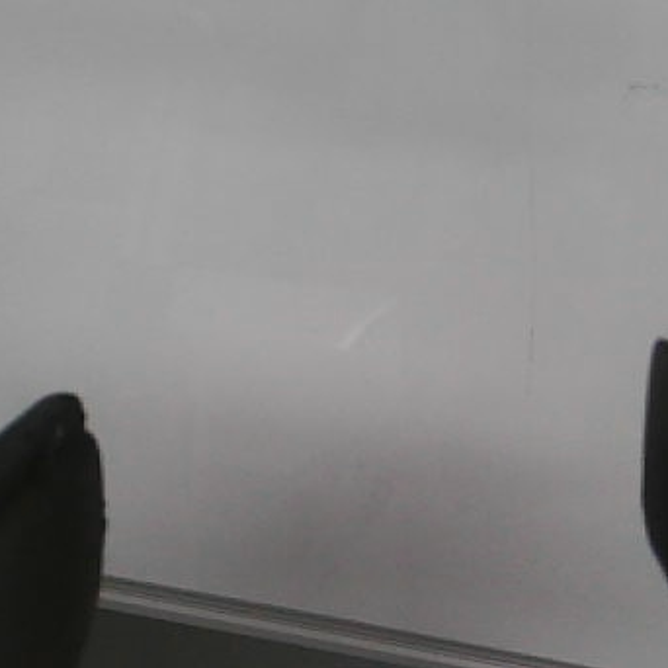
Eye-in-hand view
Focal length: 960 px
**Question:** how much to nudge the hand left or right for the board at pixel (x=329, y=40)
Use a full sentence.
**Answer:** The horizontal offset in the image from the tool tip to the board at pixel (x=329, y=40) is 0.5 inches left.

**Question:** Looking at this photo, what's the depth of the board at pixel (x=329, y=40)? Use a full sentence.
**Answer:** Seen from the camera, the board at pixel (x=329, y=40) lies at a depth of 11.5 inches.

